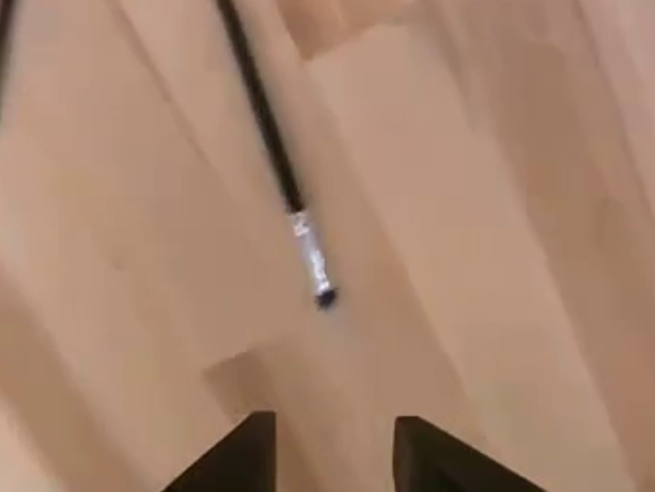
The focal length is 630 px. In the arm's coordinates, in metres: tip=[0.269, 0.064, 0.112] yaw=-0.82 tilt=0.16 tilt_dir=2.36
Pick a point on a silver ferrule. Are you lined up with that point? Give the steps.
Silver ferrule: pixel (302, 224)
Going straight down, the gripper lands at: (362, 260)
Offset right in the image ≈ -0.022 m
Offset up in the image ≈ 0.012 m
Image right, in the arm's axes = (cos(yaw), sin(yaw)) = (cos(-0.82), sin(-0.82)) = (0.682, -0.731)
Image up, in the arm's axes = (-sin(yaw), cos(yaw)) = (0.731, 0.682)
Move = offset right × image right + offset up × image up = -0.022 × (0.682, -0.731) + 0.012 × (0.731, 0.682) = (-0.006, 0.024) m
Goal = tip + move = (0.269, 0.064) + (-0.006, 0.024) = (0.263, 0.088) m
Distance to move = √((-0.006)² + 0.024²) = 0.025 m
Lined up (within 0.02 m)? 0.025 ≥ 0.02, so no
